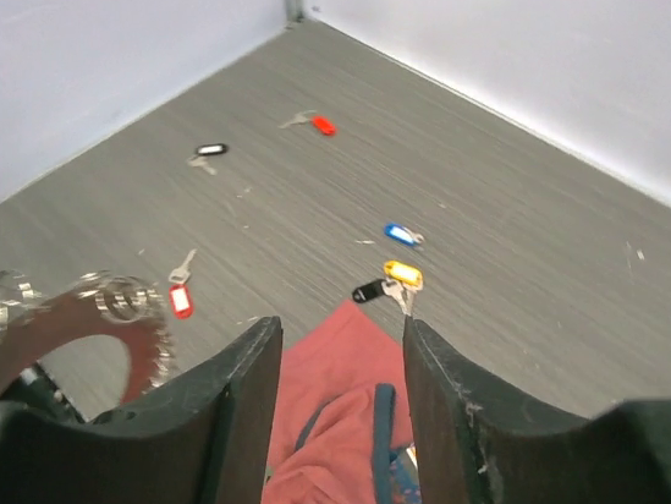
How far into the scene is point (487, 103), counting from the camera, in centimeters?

Depth: 78 cm.

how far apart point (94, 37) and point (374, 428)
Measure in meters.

Estimated: 0.68 m.

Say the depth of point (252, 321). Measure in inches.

Roughly 22 in from the viewpoint.

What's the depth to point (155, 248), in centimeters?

Depth: 63 cm.

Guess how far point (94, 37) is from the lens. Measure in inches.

That's 28 in.

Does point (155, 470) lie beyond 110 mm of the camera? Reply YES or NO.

NO

